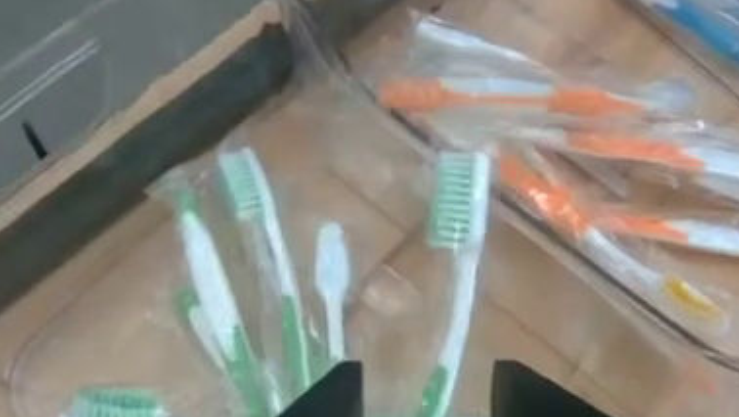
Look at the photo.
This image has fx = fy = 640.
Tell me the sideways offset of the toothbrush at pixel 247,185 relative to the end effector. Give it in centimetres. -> left 6.4 cm
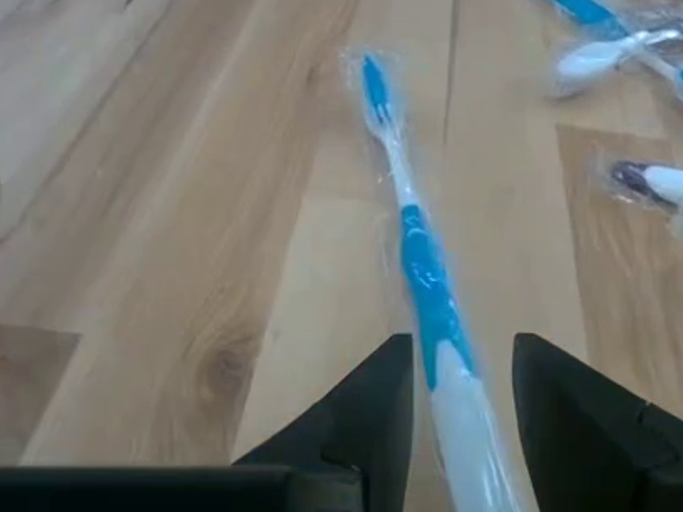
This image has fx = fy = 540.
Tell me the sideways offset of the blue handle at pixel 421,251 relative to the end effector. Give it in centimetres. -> left 1.1 cm
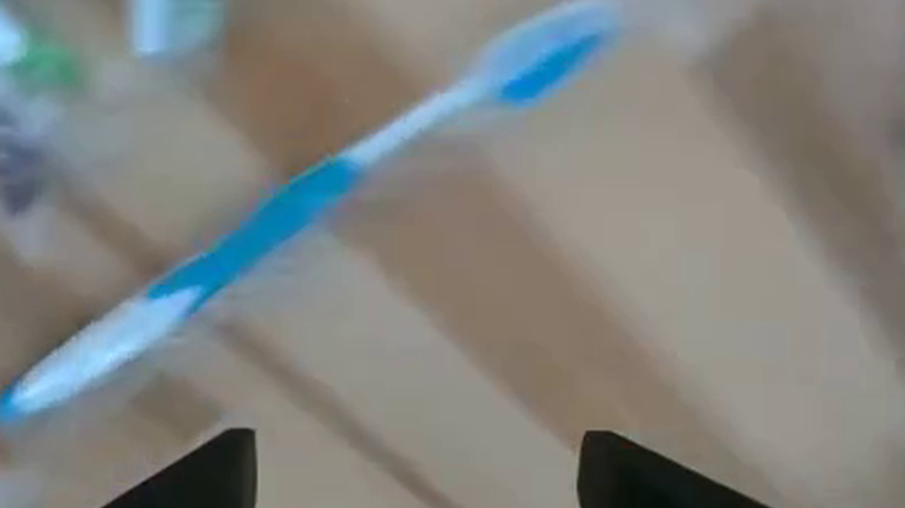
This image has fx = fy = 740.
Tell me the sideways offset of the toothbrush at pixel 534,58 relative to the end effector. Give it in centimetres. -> right 3.3 cm
